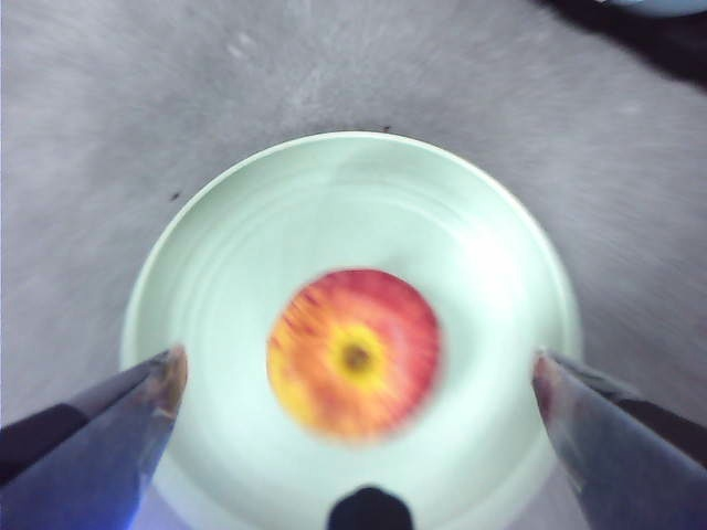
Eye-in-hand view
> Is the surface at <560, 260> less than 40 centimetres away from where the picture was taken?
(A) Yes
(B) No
A
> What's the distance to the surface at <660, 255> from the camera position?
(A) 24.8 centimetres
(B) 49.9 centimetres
A
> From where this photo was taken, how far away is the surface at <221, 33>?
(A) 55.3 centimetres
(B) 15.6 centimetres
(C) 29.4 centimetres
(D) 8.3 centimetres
C
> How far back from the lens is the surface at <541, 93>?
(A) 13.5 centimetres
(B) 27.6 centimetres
B
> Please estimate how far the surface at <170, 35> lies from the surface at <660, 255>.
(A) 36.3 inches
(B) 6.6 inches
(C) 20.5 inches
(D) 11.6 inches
D
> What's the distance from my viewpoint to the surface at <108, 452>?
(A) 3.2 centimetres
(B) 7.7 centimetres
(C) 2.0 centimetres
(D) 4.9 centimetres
B
